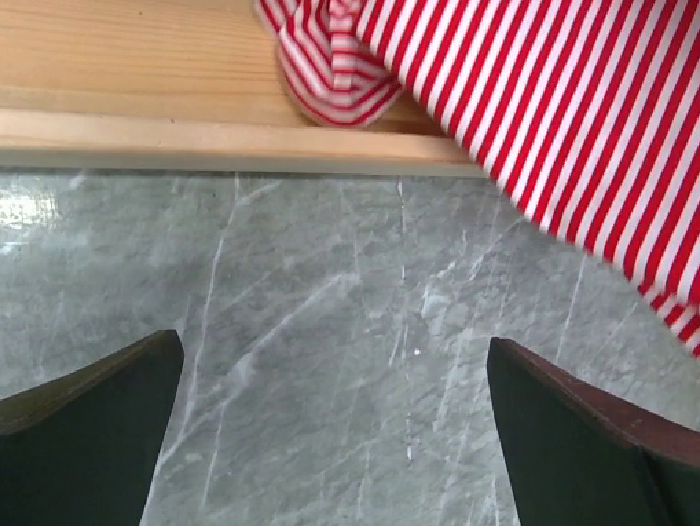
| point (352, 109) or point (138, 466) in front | Point (138, 466) |
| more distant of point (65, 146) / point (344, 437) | Point (344, 437) |
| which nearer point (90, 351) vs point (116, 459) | Point (116, 459) |
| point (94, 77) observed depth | 26 centimeters |
